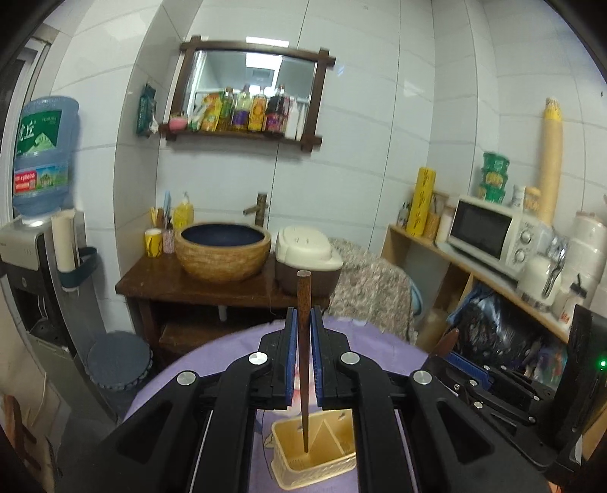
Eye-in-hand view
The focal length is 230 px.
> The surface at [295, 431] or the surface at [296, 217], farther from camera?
surface at [296, 217]
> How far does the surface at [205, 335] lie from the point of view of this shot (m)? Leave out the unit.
0.893
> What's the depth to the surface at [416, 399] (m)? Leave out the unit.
0.056
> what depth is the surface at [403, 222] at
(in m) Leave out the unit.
1.240
